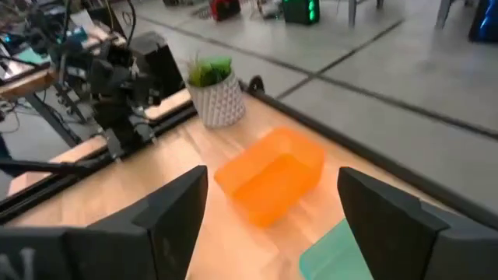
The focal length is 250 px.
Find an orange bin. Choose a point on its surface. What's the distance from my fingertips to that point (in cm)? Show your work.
Where the fingertips would meet: at (272, 182), depth ≈ 10.9 cm
Orange bin: at (268, 176), depth ≈ 53.0 cm
Forward = object depth - fingertip depth = 53.0 - 10.9 = 42.1 cm
Right of the fingertips ≈ 3.2 cm
Down from the fingertips ≈ 5.9 cm
Total distance = √(forward² + right² + down²) = √(42.1² + 3.2² + 5.9²) = 42.6 cm
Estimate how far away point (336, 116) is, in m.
2.008
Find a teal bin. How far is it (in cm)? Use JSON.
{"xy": [332, 260], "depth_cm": 37.6}
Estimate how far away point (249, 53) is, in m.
3.348
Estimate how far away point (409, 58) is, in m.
2.402
